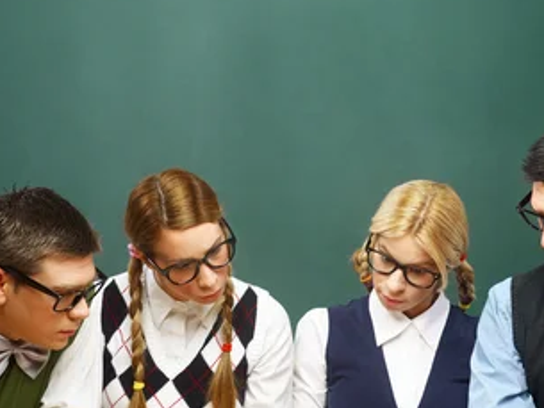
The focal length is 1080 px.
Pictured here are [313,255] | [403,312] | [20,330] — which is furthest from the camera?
[313,255]

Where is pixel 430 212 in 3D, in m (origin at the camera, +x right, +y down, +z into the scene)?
(0.40, 0.02, 2.71)

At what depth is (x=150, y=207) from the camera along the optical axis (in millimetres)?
2577

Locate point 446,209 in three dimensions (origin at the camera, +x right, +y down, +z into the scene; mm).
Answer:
(443, 14, 2742)

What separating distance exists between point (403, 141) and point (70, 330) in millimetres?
1697

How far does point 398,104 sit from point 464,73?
0.25m

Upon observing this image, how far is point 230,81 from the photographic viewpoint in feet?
12.1

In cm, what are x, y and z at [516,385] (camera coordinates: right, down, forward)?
(56, 42, 248)

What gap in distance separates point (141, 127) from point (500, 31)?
1260 millimetres

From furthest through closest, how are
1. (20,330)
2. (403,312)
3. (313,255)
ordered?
(313,255) → (403,312) → (20,330)

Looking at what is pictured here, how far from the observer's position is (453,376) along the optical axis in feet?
9.01

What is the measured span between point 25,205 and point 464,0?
6.30ft

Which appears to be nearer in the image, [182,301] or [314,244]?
[182,301]

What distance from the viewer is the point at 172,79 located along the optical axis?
367cm

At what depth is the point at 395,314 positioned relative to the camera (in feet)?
9.20

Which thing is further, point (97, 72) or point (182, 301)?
point (97, 72)

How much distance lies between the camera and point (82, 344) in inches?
96.4

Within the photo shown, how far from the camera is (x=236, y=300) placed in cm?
272

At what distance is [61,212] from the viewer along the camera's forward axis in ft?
7.75

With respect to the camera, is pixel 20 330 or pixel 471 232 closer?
pixel 20 330

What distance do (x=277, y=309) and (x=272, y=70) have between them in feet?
3.88

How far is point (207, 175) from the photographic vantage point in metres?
3.67

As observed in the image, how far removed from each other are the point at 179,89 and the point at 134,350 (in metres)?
1.28
